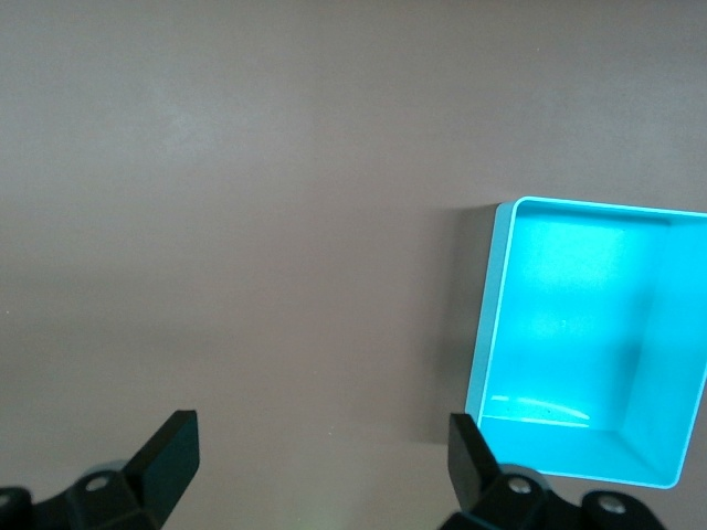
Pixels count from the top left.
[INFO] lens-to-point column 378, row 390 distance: 0.601 metres
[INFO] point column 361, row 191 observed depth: 0.549 metres
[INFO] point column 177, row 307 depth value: 0.591 metres
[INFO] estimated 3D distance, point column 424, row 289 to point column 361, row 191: 0.154 metres
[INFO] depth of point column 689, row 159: 0.522 metres
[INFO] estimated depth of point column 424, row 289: 0.569 metres
